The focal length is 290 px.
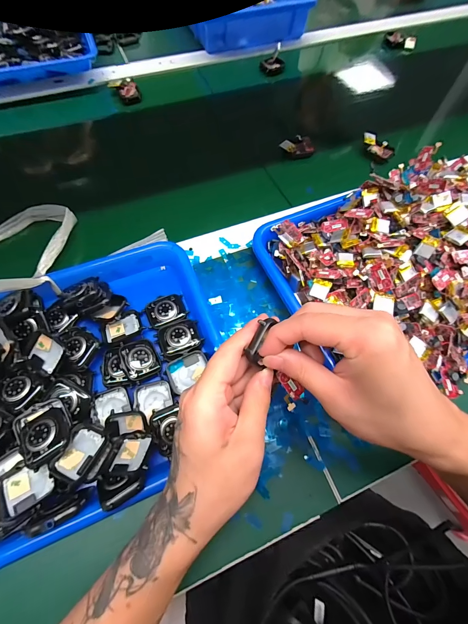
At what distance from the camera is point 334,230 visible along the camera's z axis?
1.144ft

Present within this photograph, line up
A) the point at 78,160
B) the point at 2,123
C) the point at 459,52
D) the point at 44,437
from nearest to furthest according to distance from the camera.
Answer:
the point at 44,437
the point at 2,123
the point at 78,160
the point at 459,52

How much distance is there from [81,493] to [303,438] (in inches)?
8.43

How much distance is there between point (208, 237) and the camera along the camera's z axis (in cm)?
39.4

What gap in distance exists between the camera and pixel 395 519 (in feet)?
1.44

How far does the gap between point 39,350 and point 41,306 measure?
1.88 inches

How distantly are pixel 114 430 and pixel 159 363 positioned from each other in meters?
0.07

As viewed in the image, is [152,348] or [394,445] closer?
[394,445]

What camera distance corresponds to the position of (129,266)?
349mm

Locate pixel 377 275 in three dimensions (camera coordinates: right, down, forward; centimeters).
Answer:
(14.7, -3.7, 29.7)

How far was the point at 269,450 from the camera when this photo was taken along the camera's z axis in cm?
29.1

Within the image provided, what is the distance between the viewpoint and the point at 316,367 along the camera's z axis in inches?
7.86

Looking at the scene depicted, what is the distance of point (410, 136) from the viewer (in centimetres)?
107.4

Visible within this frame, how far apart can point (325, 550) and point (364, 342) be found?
0.29 meters

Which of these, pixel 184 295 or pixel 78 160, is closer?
pixel 184 295

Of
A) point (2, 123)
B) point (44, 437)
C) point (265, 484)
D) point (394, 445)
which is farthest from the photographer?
point (2, 123)

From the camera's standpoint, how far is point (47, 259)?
343 millimetres

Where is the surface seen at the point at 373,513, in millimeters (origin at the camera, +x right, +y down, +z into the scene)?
(211, 305, 437)

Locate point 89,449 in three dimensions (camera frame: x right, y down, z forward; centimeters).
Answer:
(-12.7, 12.1, 25.4)

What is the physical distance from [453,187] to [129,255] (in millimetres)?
391

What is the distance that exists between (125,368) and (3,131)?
49.1 centimetres

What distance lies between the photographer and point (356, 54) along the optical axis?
783mm

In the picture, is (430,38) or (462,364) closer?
(462,364)
